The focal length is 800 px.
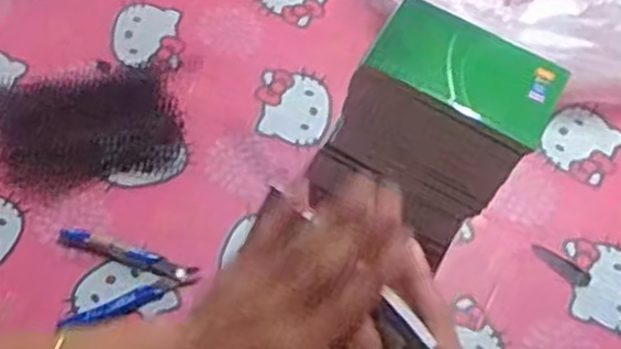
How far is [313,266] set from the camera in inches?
16.87

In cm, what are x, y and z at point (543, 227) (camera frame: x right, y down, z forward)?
(21.2, 4.8, 76.4)

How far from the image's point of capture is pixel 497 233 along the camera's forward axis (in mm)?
754

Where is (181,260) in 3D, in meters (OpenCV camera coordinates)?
(-0.113, 0.075, 0.696)

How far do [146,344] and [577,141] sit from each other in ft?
1.690

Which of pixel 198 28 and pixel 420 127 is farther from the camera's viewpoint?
pixel 198 28

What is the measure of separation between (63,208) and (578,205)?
1.570 feet

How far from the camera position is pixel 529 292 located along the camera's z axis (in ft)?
2.412

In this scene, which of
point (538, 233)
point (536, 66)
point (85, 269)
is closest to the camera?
point (536, 66)

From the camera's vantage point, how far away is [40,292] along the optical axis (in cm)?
66.7

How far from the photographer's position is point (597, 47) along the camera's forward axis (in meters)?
0.777

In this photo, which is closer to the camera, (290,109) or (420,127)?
(420,127)

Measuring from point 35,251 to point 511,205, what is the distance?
437mm

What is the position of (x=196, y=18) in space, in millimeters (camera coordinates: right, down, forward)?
(-119, -162, 819)

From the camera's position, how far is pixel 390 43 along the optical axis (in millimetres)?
590

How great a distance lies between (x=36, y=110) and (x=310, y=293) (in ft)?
1.398

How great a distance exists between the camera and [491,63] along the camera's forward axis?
1.933 feet

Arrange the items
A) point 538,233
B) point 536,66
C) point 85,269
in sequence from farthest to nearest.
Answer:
point 538,233
point 85,269
point 536,66

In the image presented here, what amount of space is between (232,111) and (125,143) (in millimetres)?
108

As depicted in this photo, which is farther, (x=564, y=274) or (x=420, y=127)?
(x=564, y=274)

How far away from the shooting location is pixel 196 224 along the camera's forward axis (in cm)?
71.4

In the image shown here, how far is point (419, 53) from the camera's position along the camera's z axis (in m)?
0.586

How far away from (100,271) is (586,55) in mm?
492
